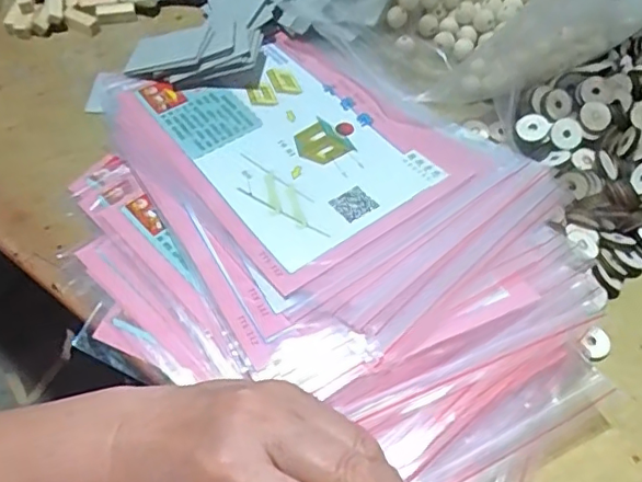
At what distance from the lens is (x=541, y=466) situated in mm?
299

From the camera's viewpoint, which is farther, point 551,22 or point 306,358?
point 551,22

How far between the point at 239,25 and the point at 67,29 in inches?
5.79

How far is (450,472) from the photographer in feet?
0.941

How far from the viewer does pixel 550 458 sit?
0.301 m

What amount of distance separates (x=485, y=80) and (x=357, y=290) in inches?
7.91

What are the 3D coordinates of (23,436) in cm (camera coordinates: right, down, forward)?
(-14.4, 9.5, 29.6)

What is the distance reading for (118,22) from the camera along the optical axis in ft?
1.696

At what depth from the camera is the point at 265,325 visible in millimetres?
326

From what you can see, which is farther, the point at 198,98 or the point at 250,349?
the point at 198,98

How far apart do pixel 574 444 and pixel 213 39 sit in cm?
34.7

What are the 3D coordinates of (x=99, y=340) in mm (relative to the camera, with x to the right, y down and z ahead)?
(-123, 55, 339)

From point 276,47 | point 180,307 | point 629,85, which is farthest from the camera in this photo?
point 276,47

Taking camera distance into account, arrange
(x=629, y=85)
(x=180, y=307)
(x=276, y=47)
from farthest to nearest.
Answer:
(x=276, y=47) → (x=629, y=85) → (x=180, y=307)

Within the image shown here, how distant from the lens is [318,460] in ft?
0.761

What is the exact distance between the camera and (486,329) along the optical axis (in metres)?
0.312

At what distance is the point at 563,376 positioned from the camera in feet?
1.009

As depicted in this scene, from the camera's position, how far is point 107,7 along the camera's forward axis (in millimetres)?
529

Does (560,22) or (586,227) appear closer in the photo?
(586,227)

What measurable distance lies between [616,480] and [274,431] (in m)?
0.178

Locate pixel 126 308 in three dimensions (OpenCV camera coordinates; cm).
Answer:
(-11.0, 3.8, 34.5)

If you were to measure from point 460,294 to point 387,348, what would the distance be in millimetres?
52

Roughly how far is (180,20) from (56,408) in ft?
1.141
